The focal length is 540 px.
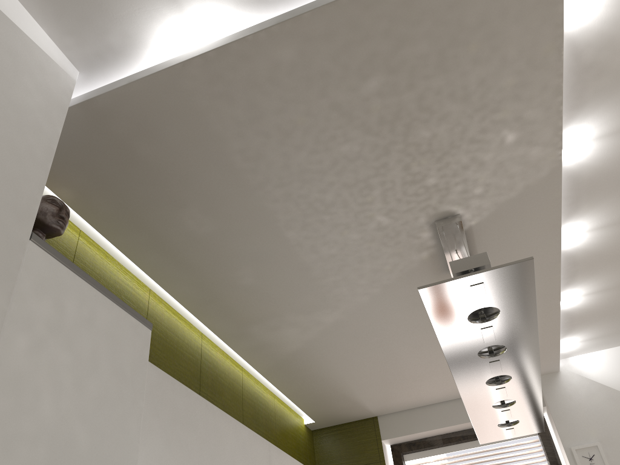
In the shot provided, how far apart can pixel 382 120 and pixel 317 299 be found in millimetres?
1198

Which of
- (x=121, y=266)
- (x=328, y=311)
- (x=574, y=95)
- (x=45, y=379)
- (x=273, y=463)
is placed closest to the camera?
(x=45, y=379)

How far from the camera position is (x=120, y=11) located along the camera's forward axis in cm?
161

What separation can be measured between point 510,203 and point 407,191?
0.49 meters

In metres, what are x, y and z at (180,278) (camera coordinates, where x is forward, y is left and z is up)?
(2.57, 0.62, -0.22)

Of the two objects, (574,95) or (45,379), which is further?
(574,95)

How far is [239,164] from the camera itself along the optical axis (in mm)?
2026

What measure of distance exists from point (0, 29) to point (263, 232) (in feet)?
4.04

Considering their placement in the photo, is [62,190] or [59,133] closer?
[59,133]

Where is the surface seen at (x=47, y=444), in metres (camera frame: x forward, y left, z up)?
(1.19, 0.58, -0.47)

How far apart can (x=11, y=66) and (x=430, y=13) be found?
120cm

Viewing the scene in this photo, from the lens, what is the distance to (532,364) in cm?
204

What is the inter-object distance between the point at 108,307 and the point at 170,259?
0.90 meters

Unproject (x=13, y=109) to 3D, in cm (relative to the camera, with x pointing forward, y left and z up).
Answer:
(140, 77, 32)

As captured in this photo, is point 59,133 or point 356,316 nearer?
point 59,133

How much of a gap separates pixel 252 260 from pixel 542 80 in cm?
141

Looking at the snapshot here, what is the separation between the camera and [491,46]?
5.66 feet

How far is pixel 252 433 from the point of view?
8.29ft

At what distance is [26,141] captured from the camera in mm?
1416

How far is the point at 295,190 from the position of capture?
216 centimetres

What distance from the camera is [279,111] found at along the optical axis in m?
1.85

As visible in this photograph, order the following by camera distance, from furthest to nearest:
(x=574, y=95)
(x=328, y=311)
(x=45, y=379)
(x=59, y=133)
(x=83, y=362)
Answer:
(x=328, y=311), (x=574, y=95), (x=59, y=133), (x=83, y=362), (x=45, y=379)

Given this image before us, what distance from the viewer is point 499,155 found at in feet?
6.95
